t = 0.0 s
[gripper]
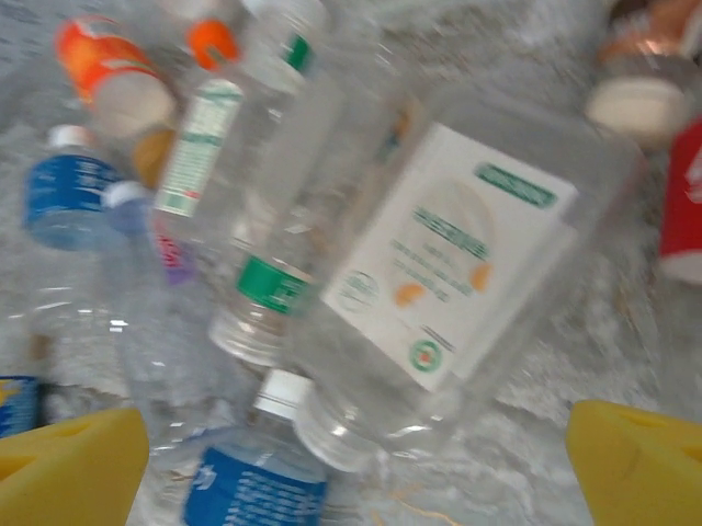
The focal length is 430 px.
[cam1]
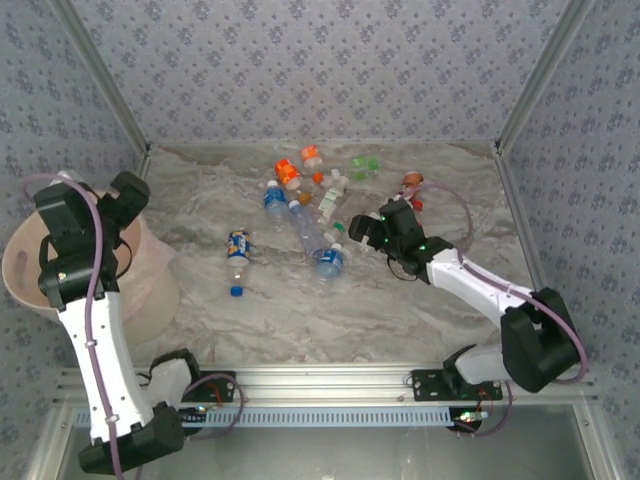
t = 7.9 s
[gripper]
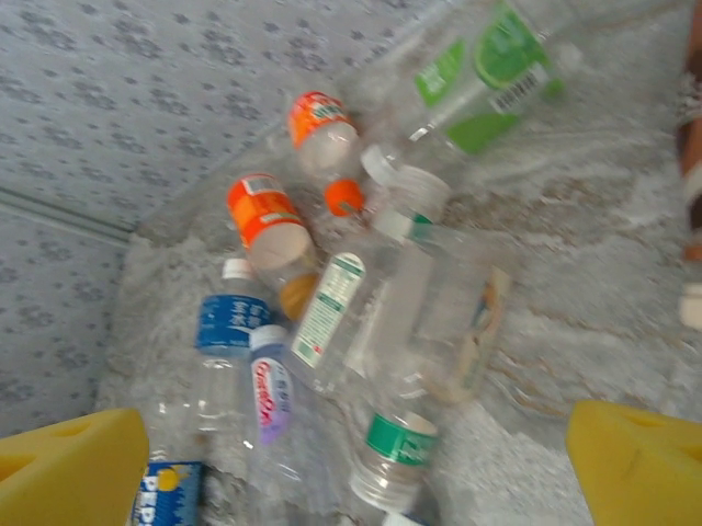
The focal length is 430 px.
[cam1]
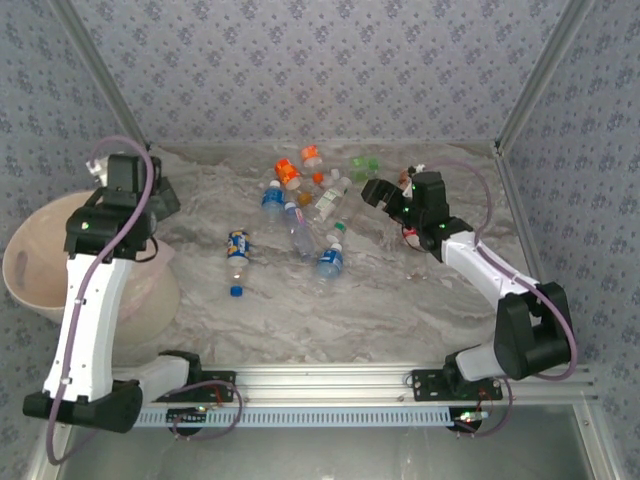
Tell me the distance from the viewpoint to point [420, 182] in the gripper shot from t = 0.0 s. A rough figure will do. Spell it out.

seventeen centimetres

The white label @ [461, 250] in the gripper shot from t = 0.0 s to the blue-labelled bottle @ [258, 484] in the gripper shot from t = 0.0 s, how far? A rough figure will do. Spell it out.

thirteen centimetres

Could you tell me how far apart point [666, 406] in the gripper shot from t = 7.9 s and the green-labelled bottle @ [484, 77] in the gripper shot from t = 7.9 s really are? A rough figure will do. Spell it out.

twenty centimetres

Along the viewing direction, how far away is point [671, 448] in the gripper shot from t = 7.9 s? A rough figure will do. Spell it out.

seven centimetres

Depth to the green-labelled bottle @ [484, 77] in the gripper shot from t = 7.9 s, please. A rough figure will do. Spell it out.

twenty-six centimetres

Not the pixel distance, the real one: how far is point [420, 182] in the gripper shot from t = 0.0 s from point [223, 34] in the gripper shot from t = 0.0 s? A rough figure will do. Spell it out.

twenty-two centimetres

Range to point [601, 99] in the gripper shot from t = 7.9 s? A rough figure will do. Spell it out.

twenty-six centimetres

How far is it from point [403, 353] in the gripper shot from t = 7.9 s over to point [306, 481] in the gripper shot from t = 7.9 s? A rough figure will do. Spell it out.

sixteen centimetres

